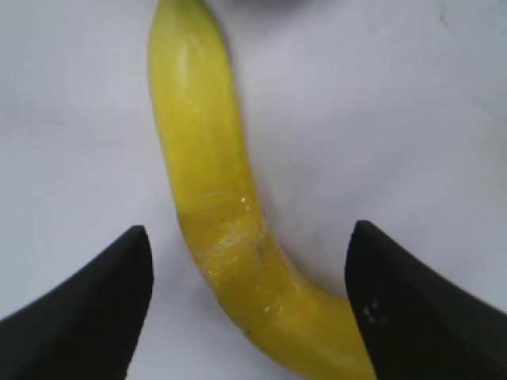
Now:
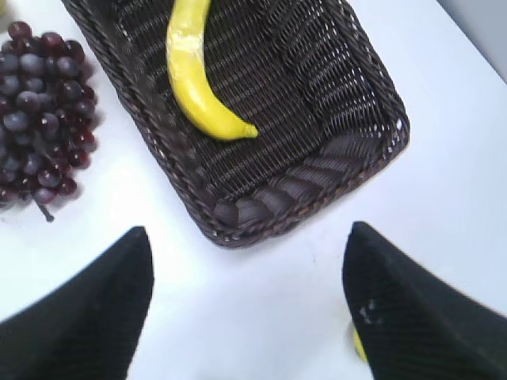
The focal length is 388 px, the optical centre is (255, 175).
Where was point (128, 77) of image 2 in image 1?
out of view
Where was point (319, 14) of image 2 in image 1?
out of view
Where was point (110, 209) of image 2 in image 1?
out of view
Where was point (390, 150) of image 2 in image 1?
out of view
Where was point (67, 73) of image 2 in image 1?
out of view
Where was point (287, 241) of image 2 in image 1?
out of view
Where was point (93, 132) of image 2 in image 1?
out of view
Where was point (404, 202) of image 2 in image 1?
out of view
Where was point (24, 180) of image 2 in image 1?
out of view
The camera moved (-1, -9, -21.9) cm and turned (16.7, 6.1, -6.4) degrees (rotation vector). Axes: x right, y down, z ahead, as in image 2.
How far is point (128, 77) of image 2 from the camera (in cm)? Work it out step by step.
Match in image 1: out of view, so can't triangulate
Depth: about 29.5 cm
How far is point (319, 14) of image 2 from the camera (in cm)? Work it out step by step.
Match in image 1: out of view, so can't triangulate
Depth: about 33.2 cm
